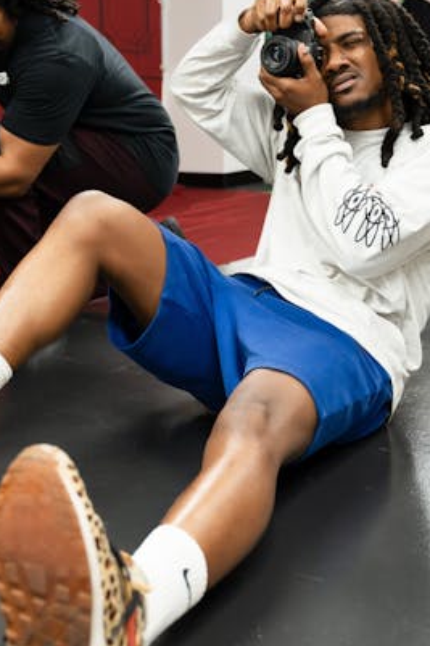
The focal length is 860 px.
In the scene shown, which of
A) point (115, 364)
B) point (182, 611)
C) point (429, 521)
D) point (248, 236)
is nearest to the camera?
point (182, 611)

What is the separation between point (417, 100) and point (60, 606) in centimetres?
105

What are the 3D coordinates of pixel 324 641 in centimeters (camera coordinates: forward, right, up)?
(101, 12, -35)

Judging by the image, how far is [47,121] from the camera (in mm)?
2024

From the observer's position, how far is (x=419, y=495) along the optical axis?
1369mm

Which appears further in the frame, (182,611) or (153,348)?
(153,348)

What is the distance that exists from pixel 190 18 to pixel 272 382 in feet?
15.9

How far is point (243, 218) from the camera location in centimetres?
420

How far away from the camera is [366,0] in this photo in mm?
1495

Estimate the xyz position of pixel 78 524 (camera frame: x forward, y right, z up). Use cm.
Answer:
(74, -11, -16)

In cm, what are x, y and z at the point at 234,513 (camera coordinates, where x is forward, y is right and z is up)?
(99, 2, -21)

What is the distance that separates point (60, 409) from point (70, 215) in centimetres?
55

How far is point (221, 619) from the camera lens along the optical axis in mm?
1035

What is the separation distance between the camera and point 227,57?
1.58 m

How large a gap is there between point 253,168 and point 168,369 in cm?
51

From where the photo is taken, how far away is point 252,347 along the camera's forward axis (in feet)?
4.22

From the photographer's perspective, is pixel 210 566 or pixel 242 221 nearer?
pixel 210 566

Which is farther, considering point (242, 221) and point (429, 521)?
point (242, 221)

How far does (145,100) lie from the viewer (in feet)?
7.57

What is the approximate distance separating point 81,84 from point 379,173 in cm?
91

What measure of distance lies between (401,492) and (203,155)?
14.9ft

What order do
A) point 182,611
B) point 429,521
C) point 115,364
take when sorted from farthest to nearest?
1. point 115,364
2. point 429,521
3. point 182,611

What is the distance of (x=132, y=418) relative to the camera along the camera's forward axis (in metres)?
1.67
